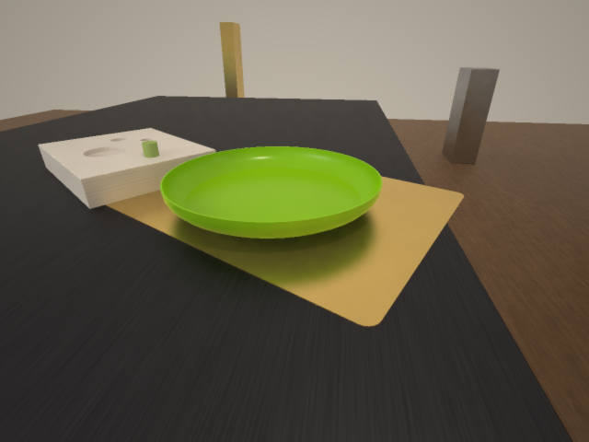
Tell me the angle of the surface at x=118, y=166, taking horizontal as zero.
1°
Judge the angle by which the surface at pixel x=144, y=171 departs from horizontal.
90°
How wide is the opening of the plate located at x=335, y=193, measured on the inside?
9.1 inches
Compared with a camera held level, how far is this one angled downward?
27°
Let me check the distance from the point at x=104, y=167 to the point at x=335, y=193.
10.4 inches
